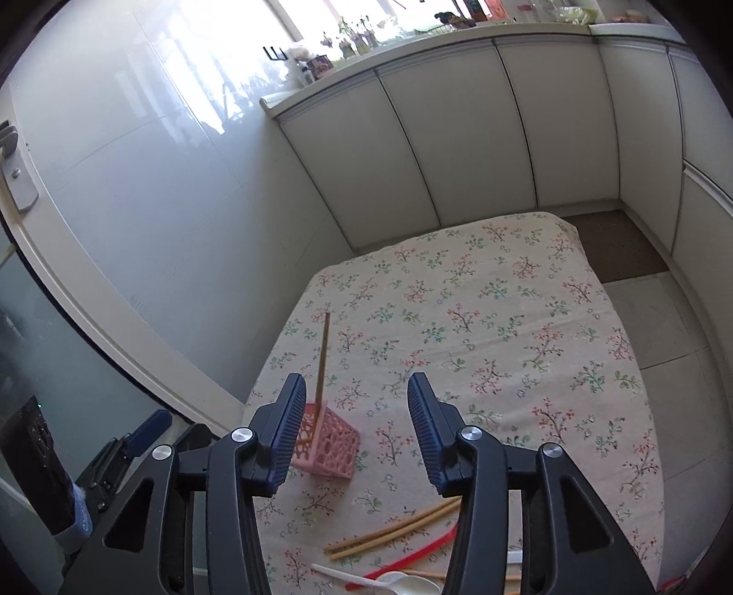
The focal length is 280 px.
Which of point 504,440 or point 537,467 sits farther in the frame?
point 504,440

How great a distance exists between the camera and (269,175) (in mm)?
790

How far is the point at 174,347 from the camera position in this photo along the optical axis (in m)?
0.470

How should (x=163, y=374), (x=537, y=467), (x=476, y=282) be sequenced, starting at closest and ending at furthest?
(x=537, y=467), (x=163, y=374), (x=476, y=282)

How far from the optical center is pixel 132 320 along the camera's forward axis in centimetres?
30.2

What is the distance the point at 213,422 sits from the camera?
0.392m

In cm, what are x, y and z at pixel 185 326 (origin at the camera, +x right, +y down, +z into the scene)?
(-35.4, 3.5, 50.1)

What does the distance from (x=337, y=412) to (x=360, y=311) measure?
0.207 m

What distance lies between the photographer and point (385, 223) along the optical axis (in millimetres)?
1085

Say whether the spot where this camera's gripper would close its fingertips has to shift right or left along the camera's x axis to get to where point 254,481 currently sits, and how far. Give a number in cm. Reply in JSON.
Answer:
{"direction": "left", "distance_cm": 3.0}

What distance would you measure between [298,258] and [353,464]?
69.2 centimetres

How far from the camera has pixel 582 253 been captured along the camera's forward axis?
387mm

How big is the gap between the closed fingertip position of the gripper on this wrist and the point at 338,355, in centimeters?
35.4

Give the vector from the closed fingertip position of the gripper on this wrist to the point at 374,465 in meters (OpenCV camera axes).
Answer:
(0.020, 0.159, 0.185)

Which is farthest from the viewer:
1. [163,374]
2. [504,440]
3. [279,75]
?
[279,75]

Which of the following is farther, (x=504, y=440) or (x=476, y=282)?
(x=476, y=282)

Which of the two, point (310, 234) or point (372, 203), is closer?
point (310, 234)

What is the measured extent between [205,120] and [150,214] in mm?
345

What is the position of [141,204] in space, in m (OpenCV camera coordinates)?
(-0.441, -0.214, 0.417)

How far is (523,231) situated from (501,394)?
13.37 inches

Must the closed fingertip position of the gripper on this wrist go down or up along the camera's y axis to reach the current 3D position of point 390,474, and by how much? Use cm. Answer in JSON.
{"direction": "down", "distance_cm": 16.3}

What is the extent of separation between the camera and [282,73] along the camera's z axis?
0.883 metres

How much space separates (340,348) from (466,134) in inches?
31.10

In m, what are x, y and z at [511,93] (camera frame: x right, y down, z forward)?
(0.480, -0.679, 0.585)

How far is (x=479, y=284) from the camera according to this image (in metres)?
0.441

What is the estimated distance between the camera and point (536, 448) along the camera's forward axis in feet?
0.780

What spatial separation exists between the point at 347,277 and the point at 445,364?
32.7 cm
